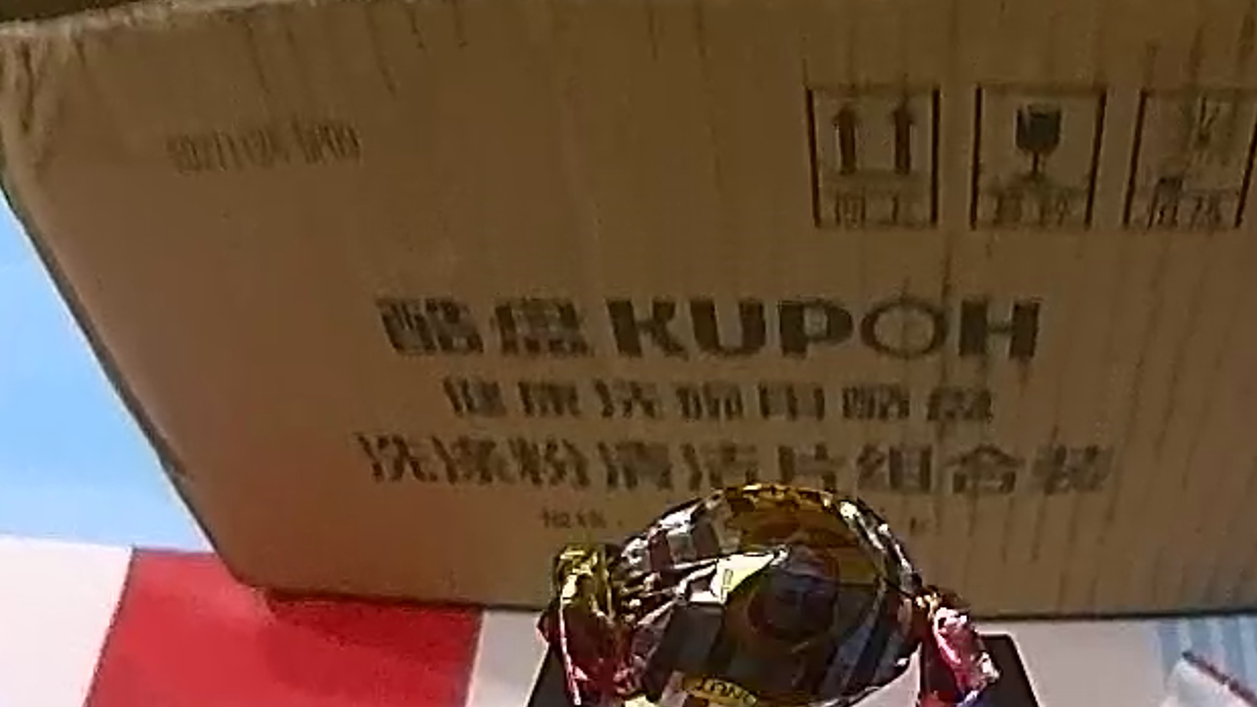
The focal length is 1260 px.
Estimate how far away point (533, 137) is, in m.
0.165
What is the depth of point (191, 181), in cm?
17.4
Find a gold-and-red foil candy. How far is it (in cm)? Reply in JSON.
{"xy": [762, 614], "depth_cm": 11.0}
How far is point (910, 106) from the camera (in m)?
0.157
